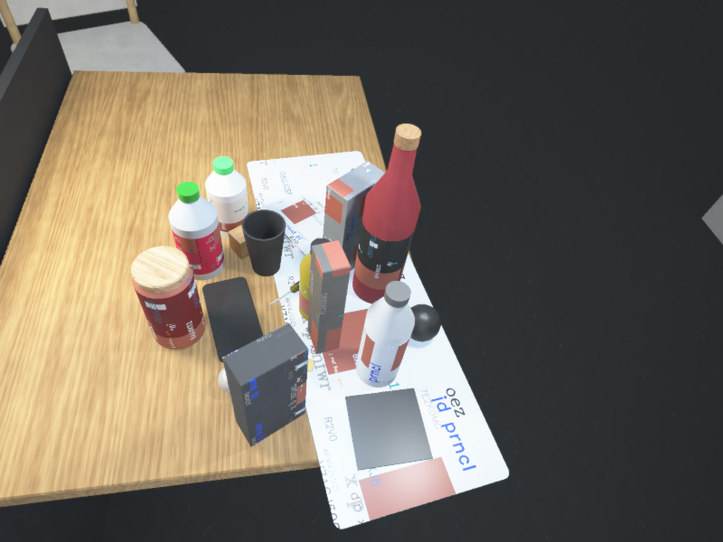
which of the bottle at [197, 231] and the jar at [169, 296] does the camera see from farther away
The bottle, by depth.
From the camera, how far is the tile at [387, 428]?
The camera is 0.664m from the tile at [387, 428].
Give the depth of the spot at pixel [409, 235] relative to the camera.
I'd say 0.688m.
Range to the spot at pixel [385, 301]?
0.589m or so.
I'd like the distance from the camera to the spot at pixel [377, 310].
About 0.601m.
